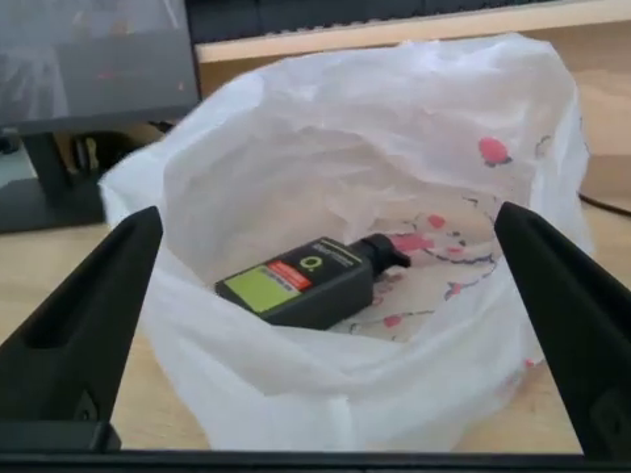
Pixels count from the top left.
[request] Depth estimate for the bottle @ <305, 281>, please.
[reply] That's 291 millimetres.
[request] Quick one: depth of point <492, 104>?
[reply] I'd say 378 millimetres.
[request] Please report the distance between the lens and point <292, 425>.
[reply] About 165 millimetres.
